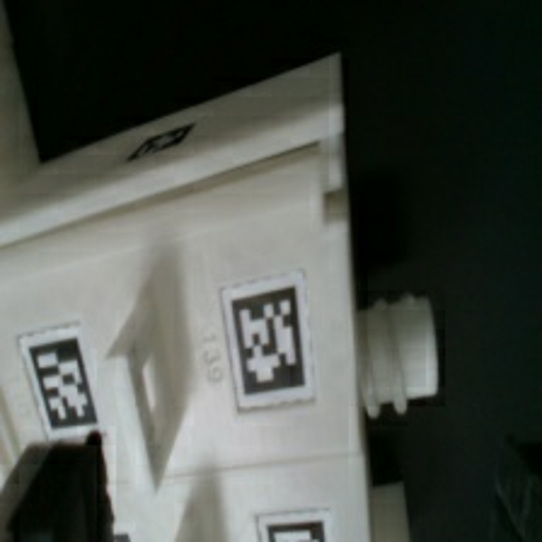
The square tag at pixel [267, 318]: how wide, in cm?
2.4
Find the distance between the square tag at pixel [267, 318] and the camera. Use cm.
11.4
